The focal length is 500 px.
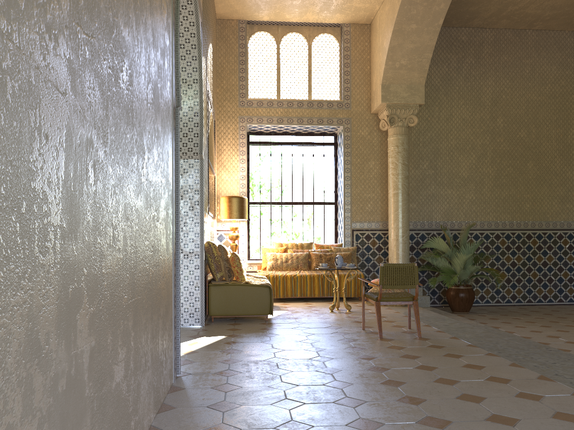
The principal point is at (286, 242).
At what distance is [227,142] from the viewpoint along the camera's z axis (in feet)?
46.7

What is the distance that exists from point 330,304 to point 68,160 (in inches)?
419

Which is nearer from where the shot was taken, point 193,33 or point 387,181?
point 193,33

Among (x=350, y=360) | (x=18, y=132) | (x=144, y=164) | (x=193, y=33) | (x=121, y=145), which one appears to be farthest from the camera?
(x=193, y=33)

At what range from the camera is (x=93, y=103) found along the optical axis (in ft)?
8.56

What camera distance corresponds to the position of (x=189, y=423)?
13.8ft

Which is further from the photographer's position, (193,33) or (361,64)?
(361,64)

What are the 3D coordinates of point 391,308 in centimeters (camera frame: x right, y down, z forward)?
(244, 155, 1160)

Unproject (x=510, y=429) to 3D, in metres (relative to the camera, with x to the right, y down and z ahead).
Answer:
(1.82, 1.52, 4.04)

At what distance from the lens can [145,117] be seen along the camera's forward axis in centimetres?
399

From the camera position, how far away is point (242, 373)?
5.84 metres

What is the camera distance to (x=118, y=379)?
311cm

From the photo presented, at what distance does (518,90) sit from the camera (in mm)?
14954

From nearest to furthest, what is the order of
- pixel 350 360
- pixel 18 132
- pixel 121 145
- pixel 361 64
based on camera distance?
pixel 18 132 < pixel 121 145 < pixel 350 360 < pixel 361 64

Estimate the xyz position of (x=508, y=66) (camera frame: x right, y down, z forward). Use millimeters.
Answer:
(6655, -5296, 14936)

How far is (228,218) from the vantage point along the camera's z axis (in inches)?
516

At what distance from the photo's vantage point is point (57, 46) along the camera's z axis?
6.93ft

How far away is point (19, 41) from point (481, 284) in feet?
48.8

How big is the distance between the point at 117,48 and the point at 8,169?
1.74 metres

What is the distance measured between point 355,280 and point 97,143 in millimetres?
10966

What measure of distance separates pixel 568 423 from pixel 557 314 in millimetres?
10045

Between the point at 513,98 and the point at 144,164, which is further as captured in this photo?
the point at 513,98

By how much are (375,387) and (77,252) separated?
3773 mm
